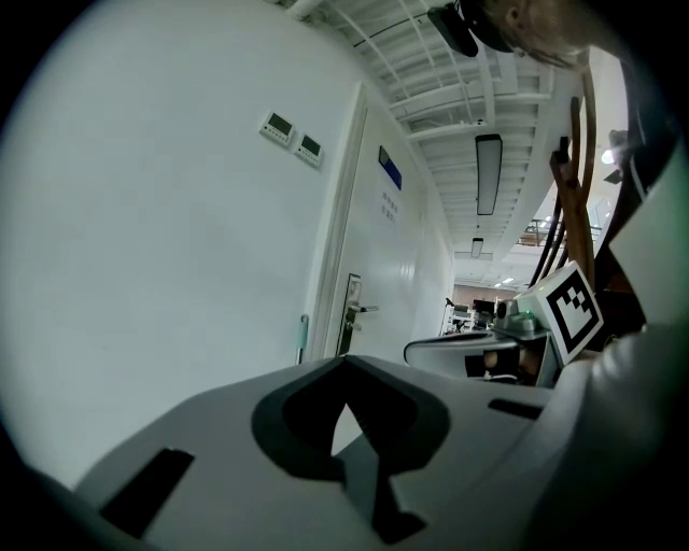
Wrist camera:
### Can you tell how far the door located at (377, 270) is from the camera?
around 79 cm

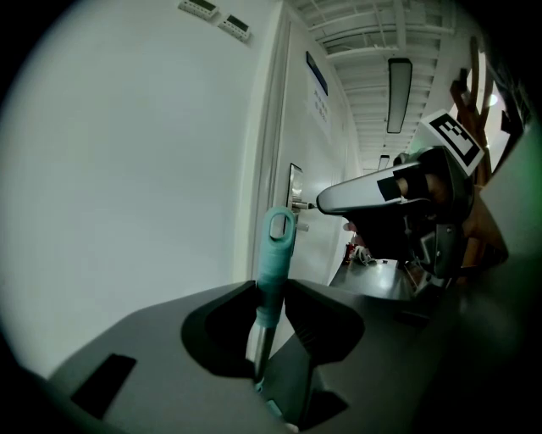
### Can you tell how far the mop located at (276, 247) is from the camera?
around 9 cm

